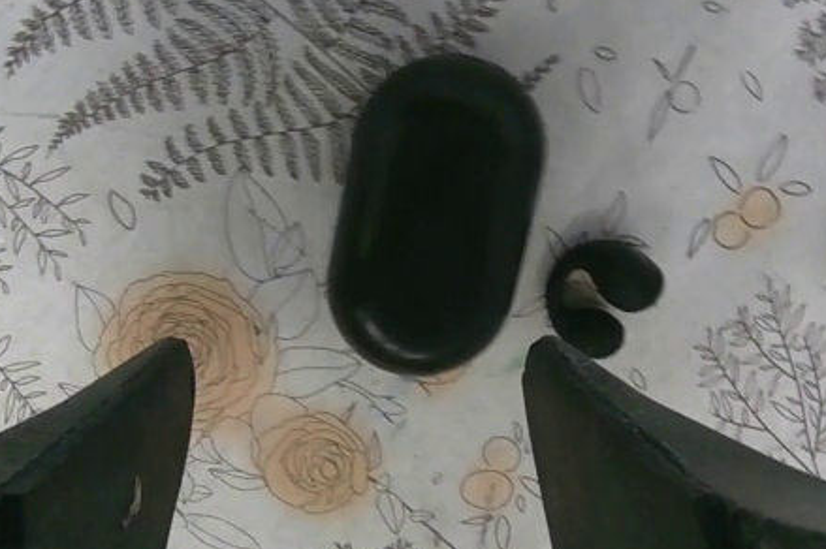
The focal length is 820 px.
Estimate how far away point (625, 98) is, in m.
0.177
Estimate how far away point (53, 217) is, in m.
0.181
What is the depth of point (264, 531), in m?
0.202
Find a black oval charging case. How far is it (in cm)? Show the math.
Position in the image: (444, 153)
Opposite edges: (404, 373), (465, 58)
Size in the image = √((465 − 404)² + (373 − 58)²) = 321 px
Actual size ≈ 6.5 cm
Distance from the camera = focal length × actual size / size in the image = 820 × 6.5 / 321 = 16.6 cm
